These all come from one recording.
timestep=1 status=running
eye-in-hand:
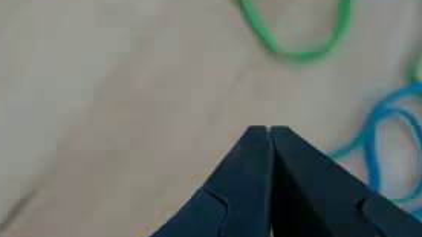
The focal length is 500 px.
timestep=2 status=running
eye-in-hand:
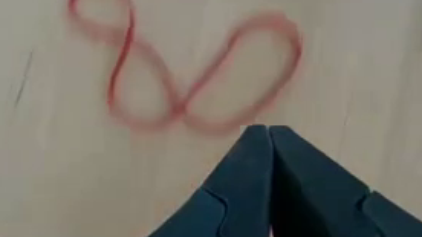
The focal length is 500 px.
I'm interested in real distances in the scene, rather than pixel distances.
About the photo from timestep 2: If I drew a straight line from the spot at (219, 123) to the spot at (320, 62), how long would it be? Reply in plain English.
Around 2.1 in.
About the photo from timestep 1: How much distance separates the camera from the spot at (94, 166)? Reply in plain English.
Depth: 7.9 in.
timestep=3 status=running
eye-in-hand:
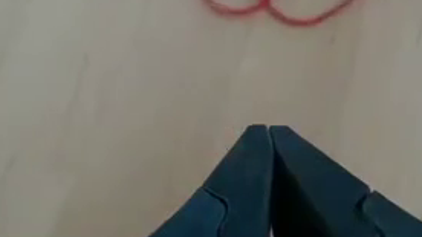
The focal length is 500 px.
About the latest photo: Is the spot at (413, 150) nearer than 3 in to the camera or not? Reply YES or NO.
NO
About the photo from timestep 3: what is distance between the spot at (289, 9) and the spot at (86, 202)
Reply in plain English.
The distance is about 4.7 in.
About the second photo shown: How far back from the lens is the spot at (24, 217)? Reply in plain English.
8.1 in, roughly.
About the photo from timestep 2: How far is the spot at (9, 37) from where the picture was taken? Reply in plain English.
Its depth is about 8.3 in.
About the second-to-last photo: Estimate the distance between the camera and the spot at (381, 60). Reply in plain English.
Looks like 8.9 in.
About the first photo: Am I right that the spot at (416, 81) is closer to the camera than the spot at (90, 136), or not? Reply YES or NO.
NO
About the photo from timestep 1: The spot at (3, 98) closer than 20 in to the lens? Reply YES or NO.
YES
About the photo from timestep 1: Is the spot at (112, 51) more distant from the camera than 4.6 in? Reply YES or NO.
YES
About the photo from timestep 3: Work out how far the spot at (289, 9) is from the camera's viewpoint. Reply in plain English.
That's 8.6 in.
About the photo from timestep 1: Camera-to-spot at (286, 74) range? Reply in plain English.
Maybe 8.7 in.
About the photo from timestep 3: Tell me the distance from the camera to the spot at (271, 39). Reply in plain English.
I'd say 8.5 in.
